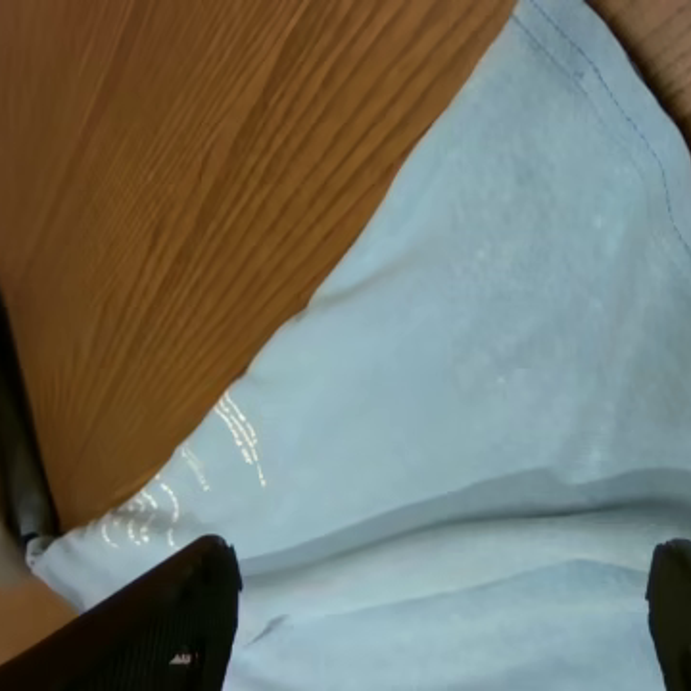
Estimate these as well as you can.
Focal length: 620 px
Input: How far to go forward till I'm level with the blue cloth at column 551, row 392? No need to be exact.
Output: 11 cm.
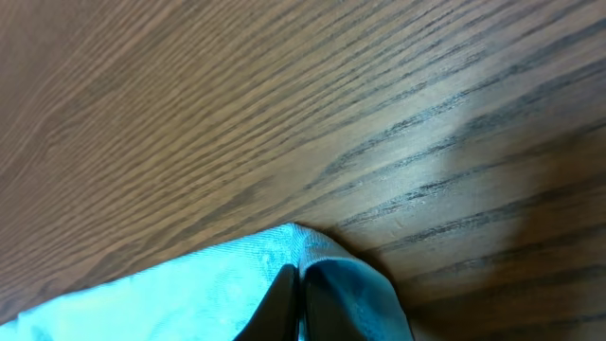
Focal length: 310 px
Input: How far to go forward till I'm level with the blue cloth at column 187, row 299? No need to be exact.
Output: 3 cm.
